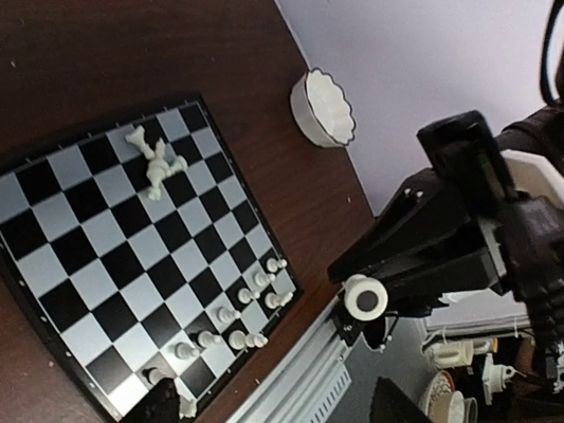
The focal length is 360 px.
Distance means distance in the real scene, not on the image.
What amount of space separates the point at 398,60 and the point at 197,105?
1.342ft

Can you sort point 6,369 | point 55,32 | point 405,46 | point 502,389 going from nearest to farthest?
point 6,369 → point 55,32 → point 405,46 → point 502,389

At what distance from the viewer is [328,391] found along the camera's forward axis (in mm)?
459

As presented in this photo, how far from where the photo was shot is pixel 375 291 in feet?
0.485

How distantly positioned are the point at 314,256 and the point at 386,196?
271mm

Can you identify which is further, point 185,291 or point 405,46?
point 405,46

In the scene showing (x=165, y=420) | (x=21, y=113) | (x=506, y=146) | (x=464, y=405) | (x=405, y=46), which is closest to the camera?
(x=165, y=420)

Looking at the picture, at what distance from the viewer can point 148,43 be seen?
37.3 cm

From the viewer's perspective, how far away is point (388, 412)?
0.077 meters

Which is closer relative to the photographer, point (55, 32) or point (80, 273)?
point (80, 273)

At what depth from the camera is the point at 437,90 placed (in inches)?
22.82

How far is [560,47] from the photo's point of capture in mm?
429

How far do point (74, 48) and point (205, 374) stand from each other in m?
0.355

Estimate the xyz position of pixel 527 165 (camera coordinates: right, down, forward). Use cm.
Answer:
(10.4, -1.9, 12.6)

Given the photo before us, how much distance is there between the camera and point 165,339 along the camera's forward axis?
0.958ft

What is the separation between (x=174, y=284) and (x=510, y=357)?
4.483ft

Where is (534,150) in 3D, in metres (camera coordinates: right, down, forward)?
(0.133, -0.032, 0.154)

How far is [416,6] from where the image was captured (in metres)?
0.542

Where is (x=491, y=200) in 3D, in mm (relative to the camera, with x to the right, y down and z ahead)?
(96, -5, 145)

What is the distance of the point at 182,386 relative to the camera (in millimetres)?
290

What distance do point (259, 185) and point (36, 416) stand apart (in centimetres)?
36.3

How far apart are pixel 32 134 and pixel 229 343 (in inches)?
10.81

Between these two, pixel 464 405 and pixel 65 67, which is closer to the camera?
pixel 65 67
